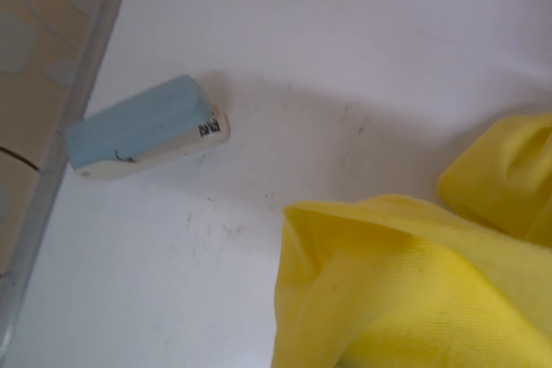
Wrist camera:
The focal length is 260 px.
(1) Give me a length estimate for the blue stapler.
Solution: The longest side of the blue stapler is approximately 0.142 m.
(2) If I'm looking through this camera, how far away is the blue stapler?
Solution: The camera depth at the blue stapler is 0.239 m.
